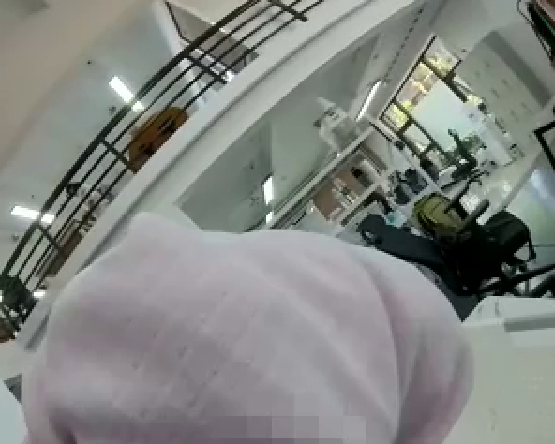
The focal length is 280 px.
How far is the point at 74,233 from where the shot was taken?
298.2cm

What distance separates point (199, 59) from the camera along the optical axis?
3.273m

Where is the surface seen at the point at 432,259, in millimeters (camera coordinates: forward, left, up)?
(1689, -947, -183)

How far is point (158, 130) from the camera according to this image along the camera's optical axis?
11.010 ft

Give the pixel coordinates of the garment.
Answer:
(231, 388)

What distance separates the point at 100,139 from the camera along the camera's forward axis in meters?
3.045

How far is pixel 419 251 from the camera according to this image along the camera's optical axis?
1738mm

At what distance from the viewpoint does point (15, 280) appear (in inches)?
113.84

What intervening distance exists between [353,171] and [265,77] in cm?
129.8

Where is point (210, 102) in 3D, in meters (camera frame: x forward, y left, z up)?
(2.861, 0.620, 1.216)

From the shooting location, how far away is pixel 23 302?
9.366 feet

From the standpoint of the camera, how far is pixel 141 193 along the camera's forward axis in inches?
106.54
